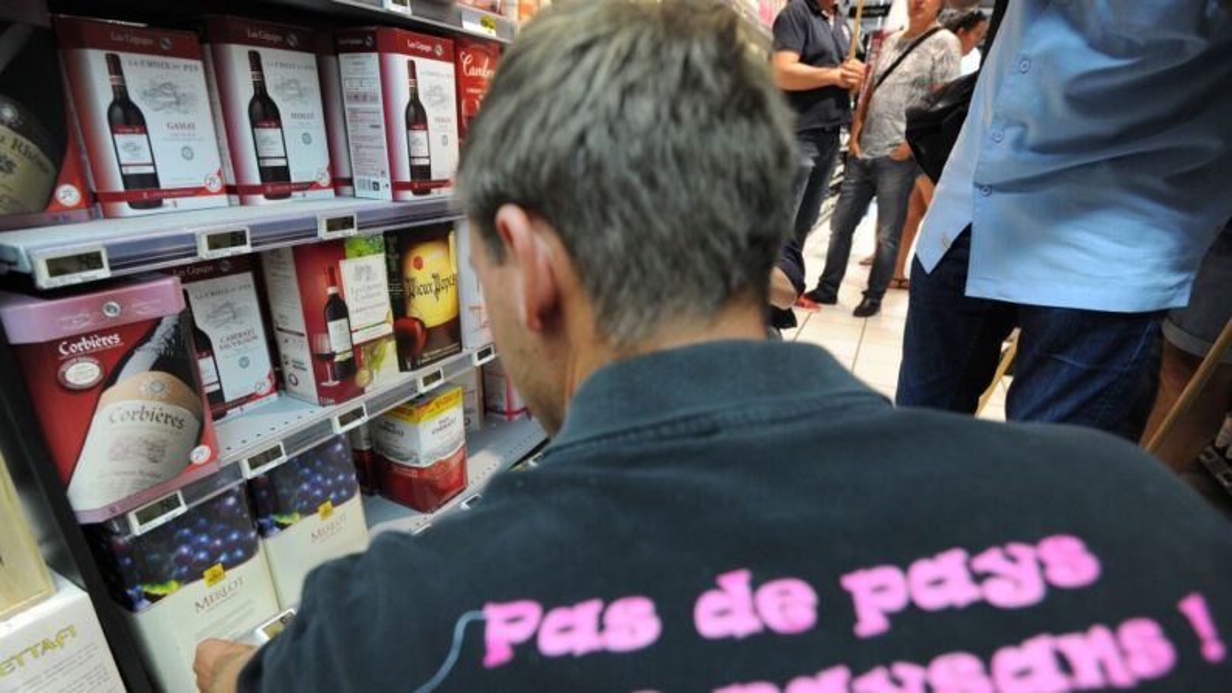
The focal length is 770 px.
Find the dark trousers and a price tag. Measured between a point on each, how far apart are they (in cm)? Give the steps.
Dark trousers: pixel (1045, 357), depth ≈ 110.9 cm
Price tag: pixel (72, 267), depth ≈ 79.2 cm
Offset in the image plane ≈ 117.5 cm
Depth offset = 110.9 - 79.2 = 31.7 cm
Total distance = √(offset in the image plane² + depth offset²) = √(117.5² + 31.7²) = 121.7 cm
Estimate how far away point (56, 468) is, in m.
0.850
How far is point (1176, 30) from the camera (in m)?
0.878
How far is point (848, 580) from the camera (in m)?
0.472
